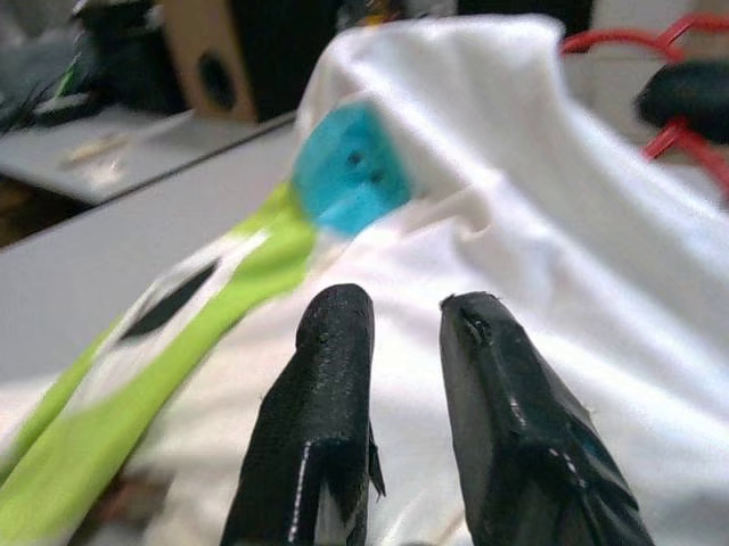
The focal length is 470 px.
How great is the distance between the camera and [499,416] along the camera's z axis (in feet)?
0.200

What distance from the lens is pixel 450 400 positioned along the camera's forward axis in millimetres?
87

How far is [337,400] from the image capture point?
0.206 feet

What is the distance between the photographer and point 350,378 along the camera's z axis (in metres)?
0.067

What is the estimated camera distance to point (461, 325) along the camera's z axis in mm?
81

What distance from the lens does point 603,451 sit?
0.061 meters

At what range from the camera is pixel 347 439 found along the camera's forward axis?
59mm

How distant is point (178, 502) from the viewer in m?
0.181
